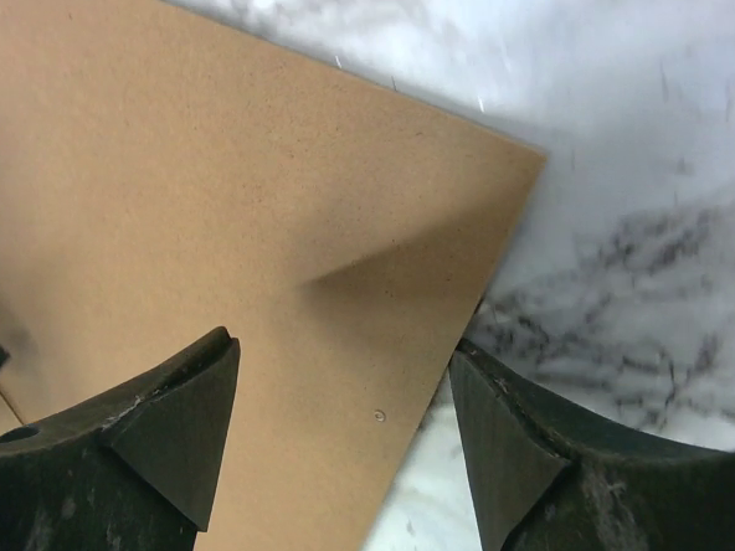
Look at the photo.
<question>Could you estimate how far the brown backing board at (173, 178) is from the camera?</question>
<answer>~7.1 inches</answer>
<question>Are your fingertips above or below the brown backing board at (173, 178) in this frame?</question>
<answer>below</answer>
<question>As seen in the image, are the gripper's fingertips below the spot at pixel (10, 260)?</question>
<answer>yes</answer>
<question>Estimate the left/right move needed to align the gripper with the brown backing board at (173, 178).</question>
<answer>2.5 inches left</answer>
